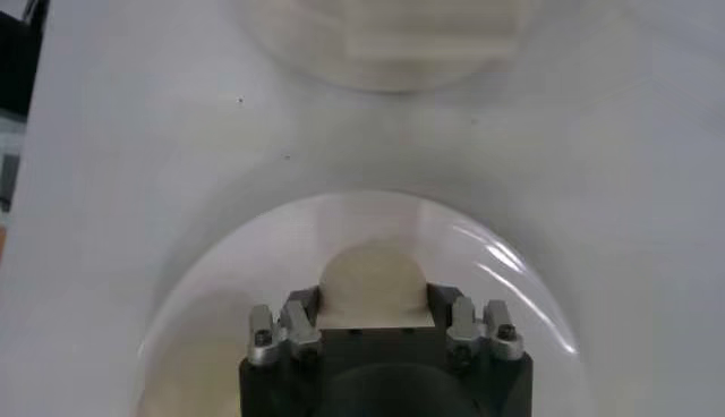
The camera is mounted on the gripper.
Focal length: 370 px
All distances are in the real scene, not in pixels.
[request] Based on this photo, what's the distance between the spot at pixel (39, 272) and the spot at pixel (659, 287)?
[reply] 48.1 cm.
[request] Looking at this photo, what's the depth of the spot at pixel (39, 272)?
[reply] 27.5 cm.
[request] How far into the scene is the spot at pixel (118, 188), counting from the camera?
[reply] 28.6 cm.
